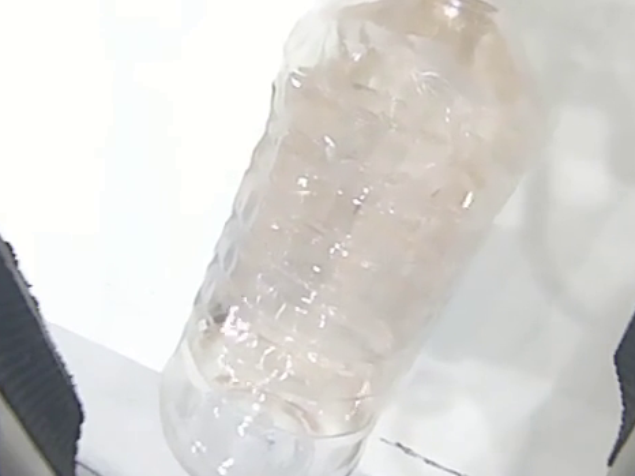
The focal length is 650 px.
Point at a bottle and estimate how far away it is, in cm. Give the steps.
Pixel: (406, 115)
Edge pixels: (268, 118), (480, 242)
Size in pixels = √((480 - 268)² + (242 - 118)²) = 246 px
Physical size ≈ 6.3 cm
Depth = focal length · physical size / size in pixels = 650 · 6.3 / 246 = 16.6 cm
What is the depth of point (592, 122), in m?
0.18
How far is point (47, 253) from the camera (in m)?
0.25
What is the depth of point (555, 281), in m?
0.21
